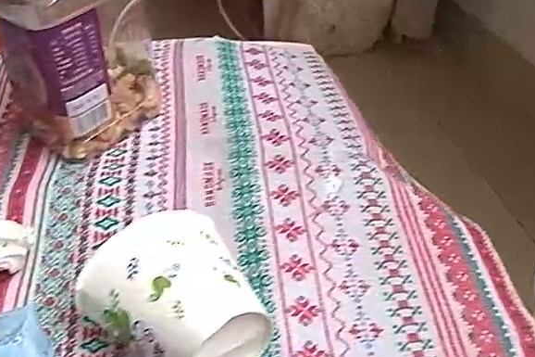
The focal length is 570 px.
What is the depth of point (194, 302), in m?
0.26
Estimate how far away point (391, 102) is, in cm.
89.6
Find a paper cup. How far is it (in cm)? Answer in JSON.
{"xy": [178, 297], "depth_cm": 25.9}
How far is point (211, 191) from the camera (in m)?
0.37
